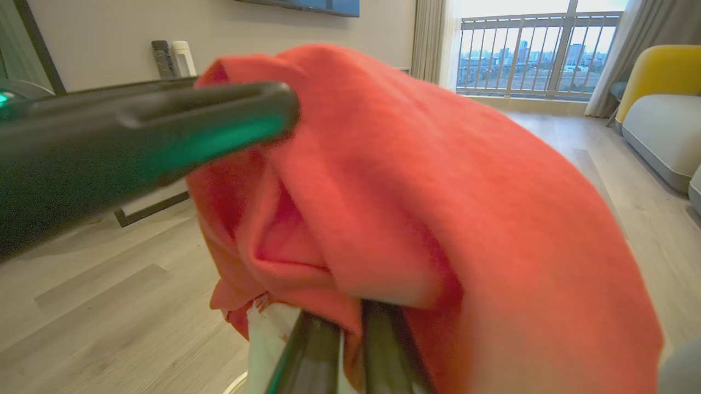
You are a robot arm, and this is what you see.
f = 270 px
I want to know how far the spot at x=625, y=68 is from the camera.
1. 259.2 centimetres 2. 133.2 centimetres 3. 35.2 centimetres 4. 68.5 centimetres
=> 1
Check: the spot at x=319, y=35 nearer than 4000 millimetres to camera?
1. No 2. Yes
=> 2
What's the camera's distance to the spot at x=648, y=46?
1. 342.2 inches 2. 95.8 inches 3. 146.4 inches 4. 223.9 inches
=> 2
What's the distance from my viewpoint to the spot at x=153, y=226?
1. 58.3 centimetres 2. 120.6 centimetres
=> 2
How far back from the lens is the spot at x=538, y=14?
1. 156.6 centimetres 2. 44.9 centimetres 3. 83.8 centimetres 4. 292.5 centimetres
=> 4
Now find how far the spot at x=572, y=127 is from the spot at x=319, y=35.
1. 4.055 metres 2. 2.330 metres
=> 2
